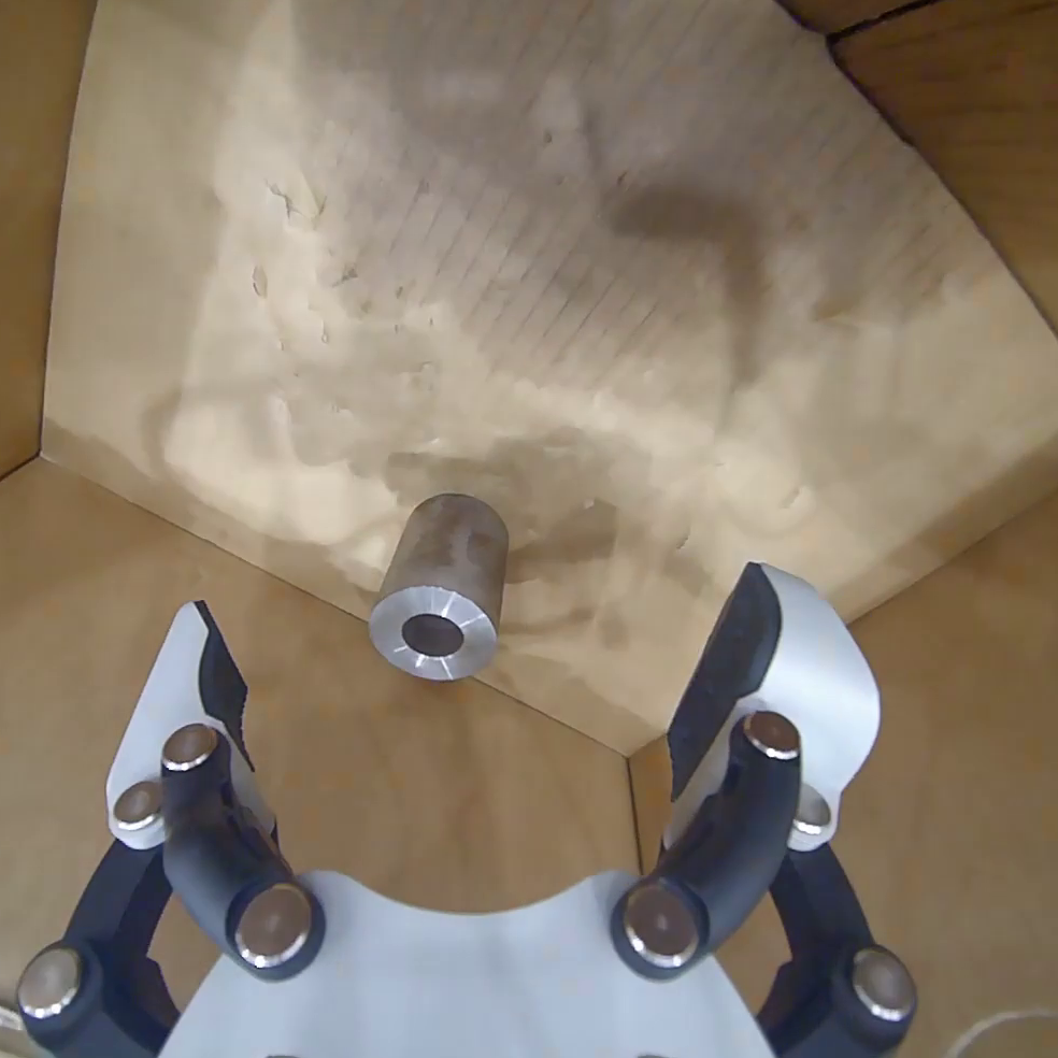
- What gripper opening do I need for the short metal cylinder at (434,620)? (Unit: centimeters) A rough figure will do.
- 4 cm.
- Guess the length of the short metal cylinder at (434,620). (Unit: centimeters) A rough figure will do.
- 6 cm.
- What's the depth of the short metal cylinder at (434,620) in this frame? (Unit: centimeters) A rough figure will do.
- 15 cm.
